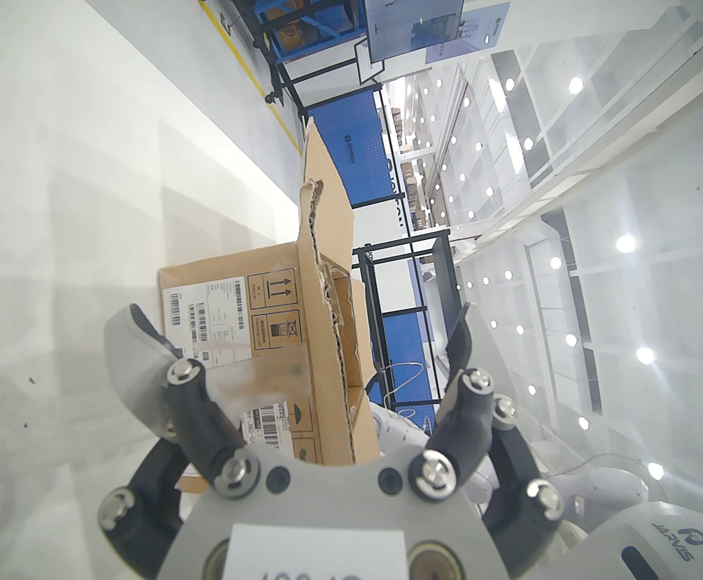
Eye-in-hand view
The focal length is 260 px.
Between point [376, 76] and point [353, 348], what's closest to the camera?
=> point [353, 348]
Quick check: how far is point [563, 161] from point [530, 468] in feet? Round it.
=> 17 feet
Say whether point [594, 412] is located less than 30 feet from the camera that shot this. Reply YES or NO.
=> YES
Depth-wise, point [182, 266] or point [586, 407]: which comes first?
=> point [182, 266]
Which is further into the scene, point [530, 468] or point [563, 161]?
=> point [563, 161]
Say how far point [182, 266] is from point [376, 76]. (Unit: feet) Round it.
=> 12 feet
